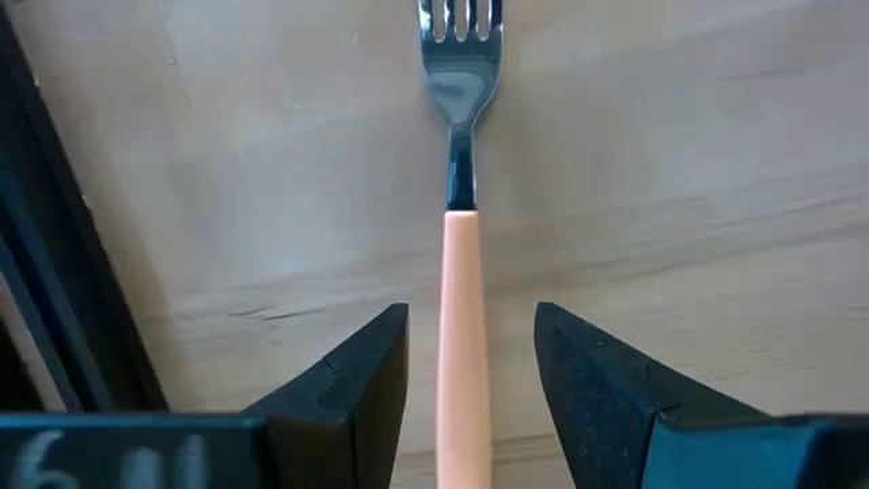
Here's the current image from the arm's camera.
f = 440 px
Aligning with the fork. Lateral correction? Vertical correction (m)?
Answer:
0.004 left, 0.064 up
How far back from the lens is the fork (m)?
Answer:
0.126
